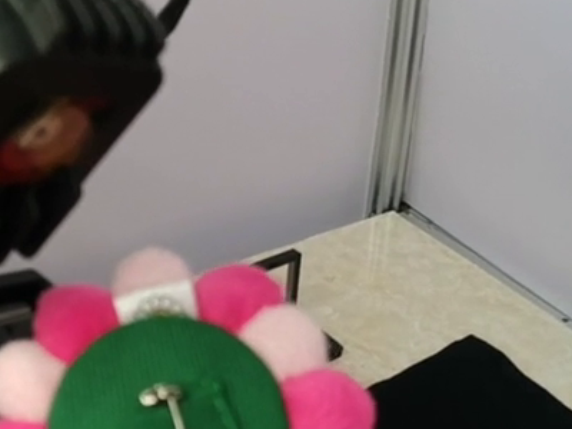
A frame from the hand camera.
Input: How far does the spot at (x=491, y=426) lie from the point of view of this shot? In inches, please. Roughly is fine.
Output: 23 inches
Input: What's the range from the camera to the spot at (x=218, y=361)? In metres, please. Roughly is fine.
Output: 0.11 metres
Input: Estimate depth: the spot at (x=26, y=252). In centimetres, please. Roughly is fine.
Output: 12 centimetres
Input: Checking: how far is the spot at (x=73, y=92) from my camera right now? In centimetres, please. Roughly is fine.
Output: 9 centimetres
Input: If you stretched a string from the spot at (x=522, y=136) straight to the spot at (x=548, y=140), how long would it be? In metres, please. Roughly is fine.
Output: 0.03 metres
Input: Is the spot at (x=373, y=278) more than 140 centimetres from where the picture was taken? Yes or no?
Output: no
